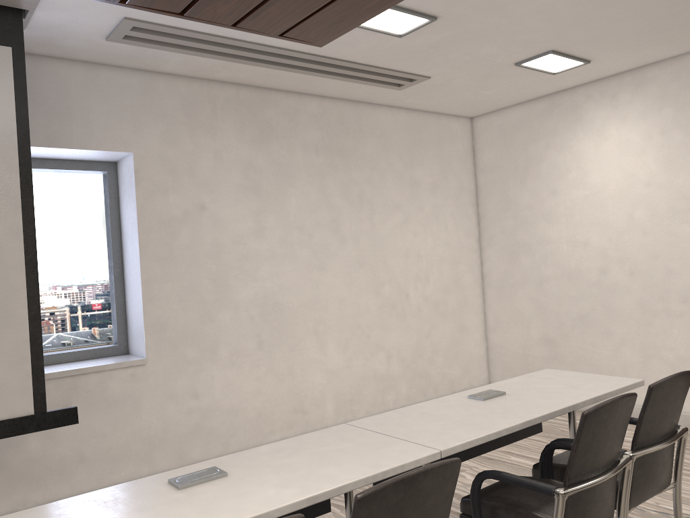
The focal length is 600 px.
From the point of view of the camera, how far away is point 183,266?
4310 mm

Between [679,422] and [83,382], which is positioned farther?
[679,422]

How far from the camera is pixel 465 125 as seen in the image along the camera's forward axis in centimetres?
625

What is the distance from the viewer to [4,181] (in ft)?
10.1

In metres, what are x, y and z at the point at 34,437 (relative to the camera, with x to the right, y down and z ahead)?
(-1.91, 1.10, 3.68)

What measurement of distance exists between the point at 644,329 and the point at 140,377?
400 cm

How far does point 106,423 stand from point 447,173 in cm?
388

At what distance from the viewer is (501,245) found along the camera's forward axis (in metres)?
6.08

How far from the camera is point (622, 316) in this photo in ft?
16.8

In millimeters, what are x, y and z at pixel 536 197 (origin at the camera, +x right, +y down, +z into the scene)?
(1834, -588, 5736)

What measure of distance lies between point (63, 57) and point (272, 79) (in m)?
1.46

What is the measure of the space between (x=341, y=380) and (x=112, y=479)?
195 centimetres

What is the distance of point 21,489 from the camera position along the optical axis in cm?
362

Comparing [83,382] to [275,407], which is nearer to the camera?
[83,382]

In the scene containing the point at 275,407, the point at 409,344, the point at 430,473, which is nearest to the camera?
the point at 430,473

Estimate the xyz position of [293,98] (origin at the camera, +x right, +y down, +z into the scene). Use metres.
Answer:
(-0.43, -1.33, 4.95)

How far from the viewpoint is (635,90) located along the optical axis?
16.2ft

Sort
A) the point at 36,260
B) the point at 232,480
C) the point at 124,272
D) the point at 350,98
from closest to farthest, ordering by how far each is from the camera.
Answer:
the point at 232,480
the point at 36,260
the point at 124,272
the point at 350,98

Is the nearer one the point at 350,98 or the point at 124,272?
the point at 124,272

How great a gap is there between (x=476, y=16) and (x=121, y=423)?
3.47m

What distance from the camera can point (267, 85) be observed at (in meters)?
4.73

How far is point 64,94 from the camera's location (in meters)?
3.88

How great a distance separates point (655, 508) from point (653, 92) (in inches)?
126
